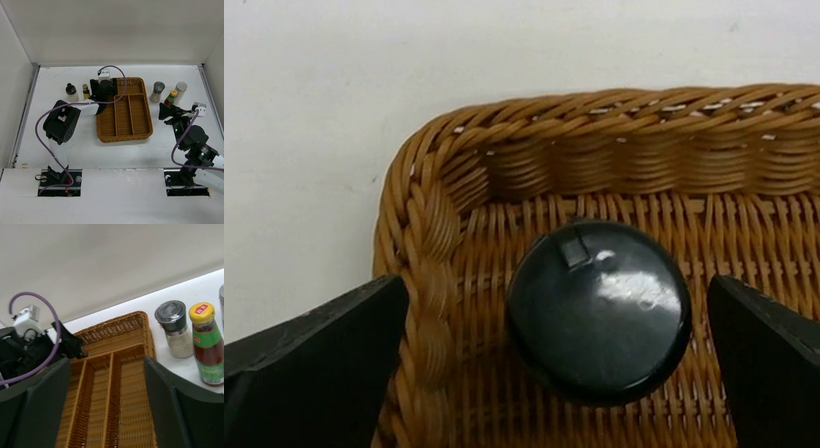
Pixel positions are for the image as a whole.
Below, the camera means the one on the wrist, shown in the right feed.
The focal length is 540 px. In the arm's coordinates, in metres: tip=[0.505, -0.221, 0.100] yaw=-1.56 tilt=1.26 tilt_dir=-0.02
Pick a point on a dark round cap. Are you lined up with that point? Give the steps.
Dark round cap: at (597, 312)
Spot straight below the gripper: (554, 289)
Error right in the picture ≈ 0.009 m
Error up in the picture ≈ -0.014 m
Picture right, in the arm's axes = (cos(yaw), sin(yaw)) = (cos(-1.56), sin(-1.56)) = (0.011, -1.000)
Picture up, in the arm's axes = (-sin(yaw), cos(yaw)) = (1.000, 0.011)
Move = error right * picture right + error up * picture up = 0.009 * (0.011, -1.000) + (-0.014) * (1.000, 0.011) = (-0.014, -0.009) m
Goal = tip + move = (0.505, -0.221) + (-0.014, -0.009) = (0.491, -0.230) m
Length of the move = sqrt((-0.014)^2 + (-0.009)^2) = 0.017 m
Lined up (within 0.02 m)? 0.017 < 0.02, so yes
